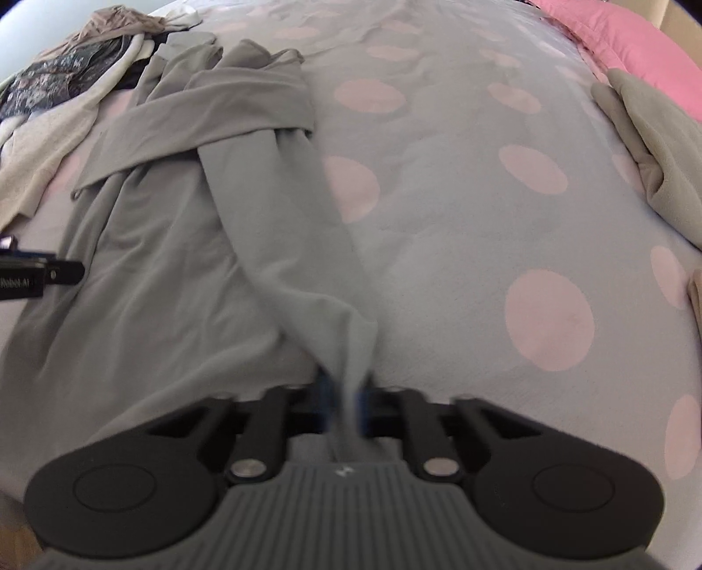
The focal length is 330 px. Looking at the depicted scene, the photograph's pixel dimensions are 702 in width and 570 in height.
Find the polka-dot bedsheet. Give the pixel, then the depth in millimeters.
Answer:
(482, 219), 200 millimeters

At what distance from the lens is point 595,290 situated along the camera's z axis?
181mm

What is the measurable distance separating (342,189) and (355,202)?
14 millimetres

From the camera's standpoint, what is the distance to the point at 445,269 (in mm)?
184

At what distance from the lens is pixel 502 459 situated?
5.5 cm

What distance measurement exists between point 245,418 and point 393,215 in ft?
0.51

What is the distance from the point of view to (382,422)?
8.8 cm

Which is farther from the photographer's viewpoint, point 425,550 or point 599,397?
point 599,397

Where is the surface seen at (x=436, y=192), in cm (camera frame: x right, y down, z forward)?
(5.6, -7.2, 20.7)

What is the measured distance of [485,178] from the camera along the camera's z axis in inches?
8.49

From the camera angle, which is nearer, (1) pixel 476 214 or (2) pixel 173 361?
(2) pixel 173 361

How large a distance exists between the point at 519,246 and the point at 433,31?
35.5 centimetres

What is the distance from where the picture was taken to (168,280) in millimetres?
156

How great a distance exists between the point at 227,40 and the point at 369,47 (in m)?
0.20

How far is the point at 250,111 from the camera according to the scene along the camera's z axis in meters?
0.19

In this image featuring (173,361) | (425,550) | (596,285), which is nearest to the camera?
(425,550)

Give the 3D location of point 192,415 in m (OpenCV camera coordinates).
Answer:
(-0.042, 0.030, 0.073)

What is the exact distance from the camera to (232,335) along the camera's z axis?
5.80 inches

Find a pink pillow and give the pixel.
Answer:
[622,39]
